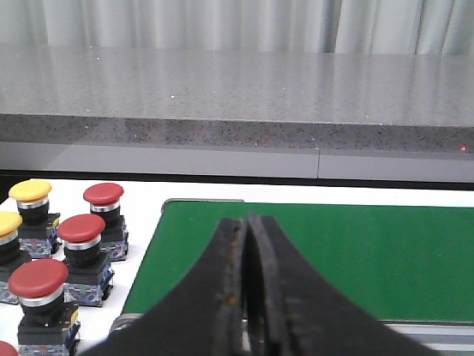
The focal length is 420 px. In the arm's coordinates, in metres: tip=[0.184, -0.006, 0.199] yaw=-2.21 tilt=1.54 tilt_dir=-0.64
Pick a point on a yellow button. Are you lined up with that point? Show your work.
Yellow button: pixel (31, 190)
Where the gripper would land if it went straight down: below the picture
Offset right in the picture ≈ -0.201 m
Offset up in the picture ≈ 0.278 m
Picture right, in the arm's axes = (cos(yaw), sin(yaw)) = (cos(-2.21), sin(-2.21)) = (-0.597, -0.803)
Picture up, in the arm's axes = (-sin(yaw), cos(yaw)) = (0.803, -0.597)
Move = offset right × picture right + offset up × picture up = -0.201 × (-0.597, -0.803) + 0.278 × (0.803, -0.597) = (0.343, -0.005) m
New position = tip + move = (0.184, -0.006) + (0.343, -0.005) = (0.527, -0.011) m
Length of the move = √(0.343² + (-0.005)²) = 0.343 m
Lined up (within 0.02 m)? 0.343 ≥ 0.02, so no
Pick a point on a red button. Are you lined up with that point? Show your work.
Red button: pixel (39, 278)
Where the gripper would land if it went straight down: below the picture
Offset right in the picture ≈ -0.137 m
Offset up in the picture ≈ 0.146 m
Picture right, in the arm's axes = (cos(yaw), sin(yaw)) = (cos(-2.21), sin(-2.21)) = (-0.597, -0.803)
Picture up, in the arm's axes = (-sin(yaw), cos(yaw)) = (0.803, -0.597)
Move = offset right × picture right + offset up × picture up = -0.137 × (-0.597, -0.803) + 0.146 × (0.803, -0.597) = (0.199, 0.023) m
New position = tip + move = (0.184, -0.006) + (0.199, 0.023) = (0.383, 0.017) m
Length of the move = √(0.199² + 0.023²) = 0.200 m
Lined up (within 0.02 m)? 0.200 ≥ 0.02, so no
